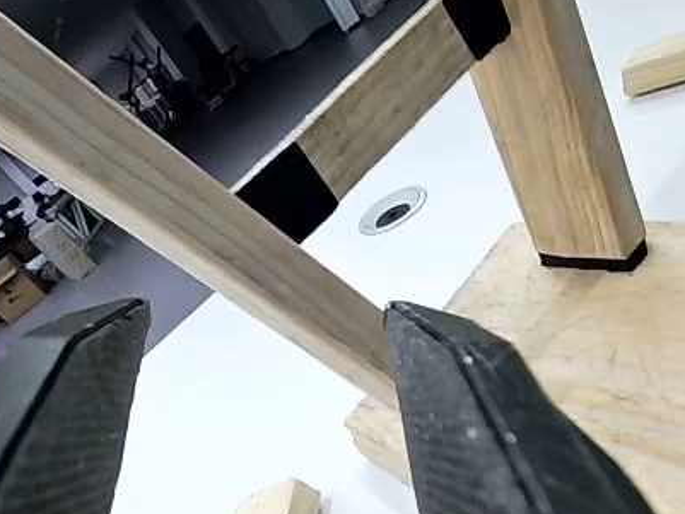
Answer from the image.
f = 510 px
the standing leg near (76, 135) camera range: 4.2 in
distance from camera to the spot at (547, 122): 7.9 in
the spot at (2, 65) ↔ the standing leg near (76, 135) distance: 0.7 in
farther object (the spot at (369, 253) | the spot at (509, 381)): The spot at (369, 253)
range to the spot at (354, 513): 8.6 in
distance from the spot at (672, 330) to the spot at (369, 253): 9.1 in
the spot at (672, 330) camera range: 7.2 in
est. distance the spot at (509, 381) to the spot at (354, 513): 7.0 in
